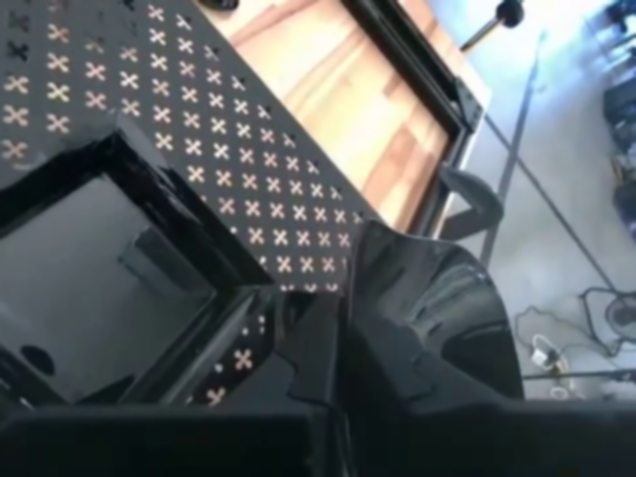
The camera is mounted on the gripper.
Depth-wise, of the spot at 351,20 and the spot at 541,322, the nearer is the spot at 351,20.
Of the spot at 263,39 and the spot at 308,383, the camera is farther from the spot at 263,39.
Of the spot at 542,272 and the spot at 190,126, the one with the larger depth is the spot at 542,272.
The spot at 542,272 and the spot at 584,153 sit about 1.56 m from each other.
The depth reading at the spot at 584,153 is 3.44 m.
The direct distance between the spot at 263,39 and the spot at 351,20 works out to 0.15 m.
